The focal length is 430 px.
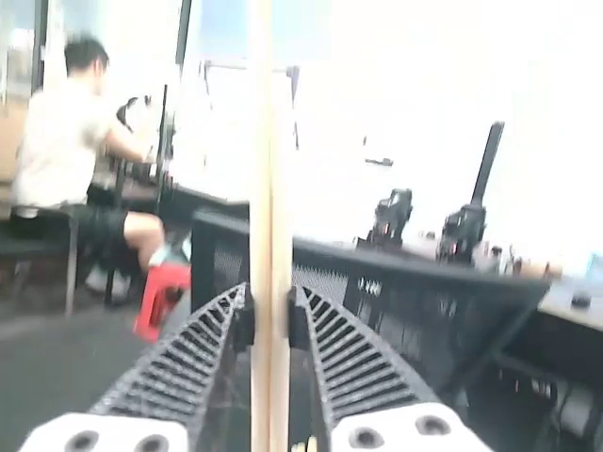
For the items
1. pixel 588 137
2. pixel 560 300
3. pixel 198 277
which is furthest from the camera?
pixel 588 137

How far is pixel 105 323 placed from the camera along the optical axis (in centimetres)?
65.2

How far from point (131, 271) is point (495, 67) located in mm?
1987

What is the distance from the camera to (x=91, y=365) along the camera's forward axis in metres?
0.55

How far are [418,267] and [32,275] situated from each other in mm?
2176

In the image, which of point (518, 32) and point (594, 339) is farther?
point (518, 32)

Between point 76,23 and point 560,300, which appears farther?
point 76,23

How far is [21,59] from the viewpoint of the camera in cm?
233.5

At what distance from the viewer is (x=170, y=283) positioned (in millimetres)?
1790

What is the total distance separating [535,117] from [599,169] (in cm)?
33.4

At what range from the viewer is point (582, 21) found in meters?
1.74

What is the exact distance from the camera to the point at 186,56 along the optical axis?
2770 millimetres

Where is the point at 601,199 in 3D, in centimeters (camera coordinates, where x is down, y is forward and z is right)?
(-8.6, 169.7, 121.1)

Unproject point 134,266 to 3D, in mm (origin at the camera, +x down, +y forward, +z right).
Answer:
(224, 2128, -803)

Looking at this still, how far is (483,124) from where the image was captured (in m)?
1.99

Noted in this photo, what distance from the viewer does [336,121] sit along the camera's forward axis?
248.4 centimetres

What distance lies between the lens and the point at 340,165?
97.20 inches

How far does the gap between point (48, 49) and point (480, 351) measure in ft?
8.77

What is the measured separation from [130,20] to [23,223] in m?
1.52

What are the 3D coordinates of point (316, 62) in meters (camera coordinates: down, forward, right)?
(-0.938, 2.535, 0.119)

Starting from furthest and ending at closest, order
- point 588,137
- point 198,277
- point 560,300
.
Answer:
1. point 588,137
2. point 560,300
3. point 198,277

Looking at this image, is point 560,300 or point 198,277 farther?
point 560,300

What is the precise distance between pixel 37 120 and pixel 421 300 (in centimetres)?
173.0
